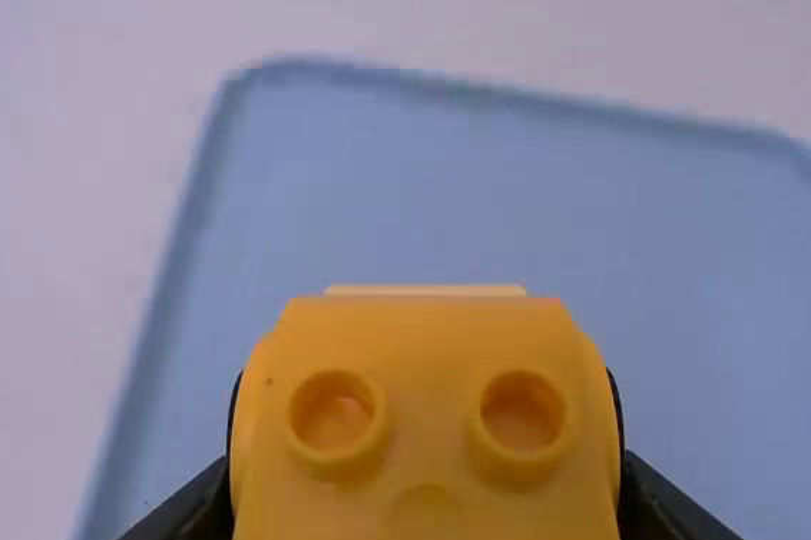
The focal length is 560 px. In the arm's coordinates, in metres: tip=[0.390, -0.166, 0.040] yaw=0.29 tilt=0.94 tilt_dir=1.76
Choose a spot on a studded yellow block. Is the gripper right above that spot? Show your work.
Studded yellow block: pixel (430, 426)
Where the gripper would land: (428, 487)
Gap right in the image: about -0.003 m
Gap up in the image: about 0.003 m
Image right, in the arm's axes = (cos(yaw), sin(yaw)) = (cos(0.29), sin(0.29)) = (0.958, 0.286)
Image up, in the arm's axes = (-sin(yaw), cos(yaw)) = (-0.286, 0.958)
Move = gap right * image right + gap up * image up = -0.003 * (0.958, 0.286) + 0.003 * (-0.286, 0.958) = (-0.004, 0.002) m
Goal = tip + move = (0.390, -0.166) + (-0.004, 0.002) = (0.386, -0.164) m
Distance to move = sqrt((-0.004)^2 + 0.002^2) = 0.004 m
Lined up (within 0.02 m)? 0.004 < 0.02, so yes
